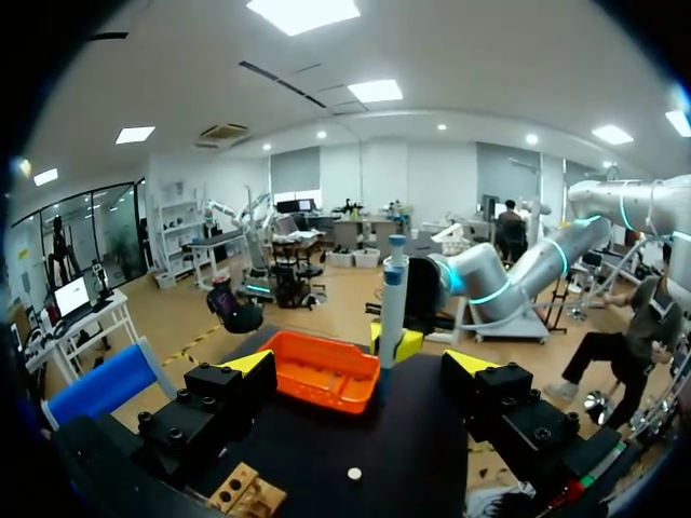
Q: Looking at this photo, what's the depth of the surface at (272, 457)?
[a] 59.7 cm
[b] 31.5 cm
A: [b]
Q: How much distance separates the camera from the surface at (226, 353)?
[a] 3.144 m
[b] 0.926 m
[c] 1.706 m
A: [c]
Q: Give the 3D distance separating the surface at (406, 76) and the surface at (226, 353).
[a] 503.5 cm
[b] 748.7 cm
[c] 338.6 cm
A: [c]
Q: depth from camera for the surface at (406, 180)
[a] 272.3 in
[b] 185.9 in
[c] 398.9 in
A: [b]
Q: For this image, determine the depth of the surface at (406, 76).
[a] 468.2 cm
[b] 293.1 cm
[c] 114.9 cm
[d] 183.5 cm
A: [d]
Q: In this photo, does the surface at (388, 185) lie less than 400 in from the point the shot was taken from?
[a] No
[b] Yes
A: [b]
